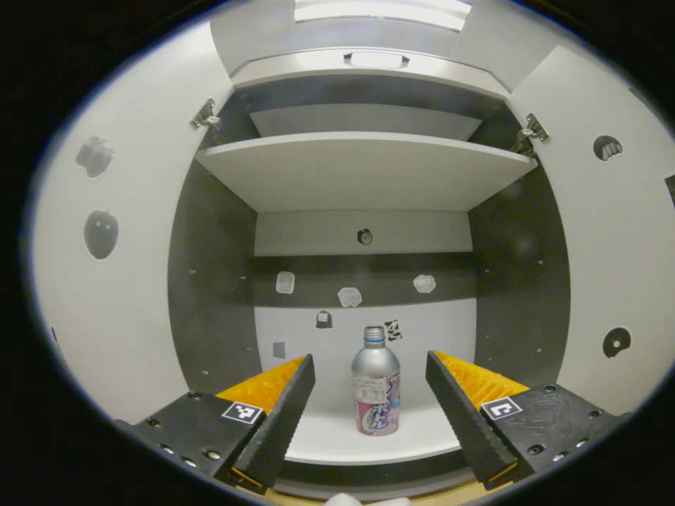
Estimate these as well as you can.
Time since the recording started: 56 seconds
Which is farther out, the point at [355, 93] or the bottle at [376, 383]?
The point at [355, 93]
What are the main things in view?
Cabinet, shelves, open doors, stickers, bottle, gripper jaws
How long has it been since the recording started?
It has been 56 seconds since the recording started.
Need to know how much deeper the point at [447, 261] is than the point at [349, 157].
15.1cm
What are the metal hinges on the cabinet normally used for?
Letting the doors swing open and shut
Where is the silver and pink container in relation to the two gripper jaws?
Between them, on the cabinet's bottom shelf
